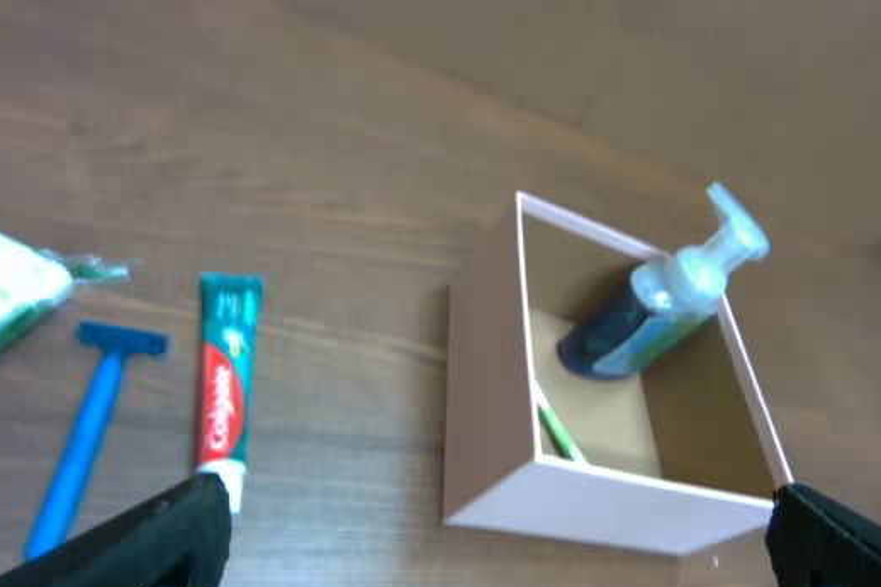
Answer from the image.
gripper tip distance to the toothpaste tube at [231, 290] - 28.2 cm
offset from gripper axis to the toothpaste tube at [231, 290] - left: 16.0 cm / down: 6.2 cm
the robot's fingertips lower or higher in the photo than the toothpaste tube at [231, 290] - lower
